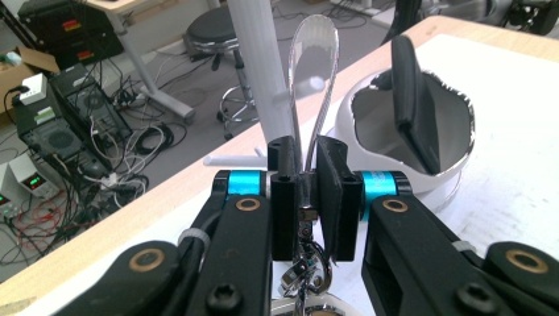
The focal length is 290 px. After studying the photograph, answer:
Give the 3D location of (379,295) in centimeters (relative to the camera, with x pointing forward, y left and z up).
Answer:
(7.3, -2.6, -3.6)

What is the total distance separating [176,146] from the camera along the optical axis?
1431mm

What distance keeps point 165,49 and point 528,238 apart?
7.967 feet

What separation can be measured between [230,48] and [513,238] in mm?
967

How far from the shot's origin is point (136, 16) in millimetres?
1954

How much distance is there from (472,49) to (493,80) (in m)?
0.099

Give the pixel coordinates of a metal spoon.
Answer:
(317, 79)

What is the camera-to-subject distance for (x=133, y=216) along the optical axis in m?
0.380

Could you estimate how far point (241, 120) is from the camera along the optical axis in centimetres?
138.2

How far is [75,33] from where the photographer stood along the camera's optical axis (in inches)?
87.31

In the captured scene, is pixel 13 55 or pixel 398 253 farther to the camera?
pixel 13 55

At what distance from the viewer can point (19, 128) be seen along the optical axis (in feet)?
3.623

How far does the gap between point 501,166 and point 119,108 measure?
1849 mm

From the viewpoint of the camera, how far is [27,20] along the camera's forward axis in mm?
2032

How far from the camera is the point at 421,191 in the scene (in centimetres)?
27.8

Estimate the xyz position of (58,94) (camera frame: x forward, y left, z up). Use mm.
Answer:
(1282, 999, 290)

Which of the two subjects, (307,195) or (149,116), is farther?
(149,116)
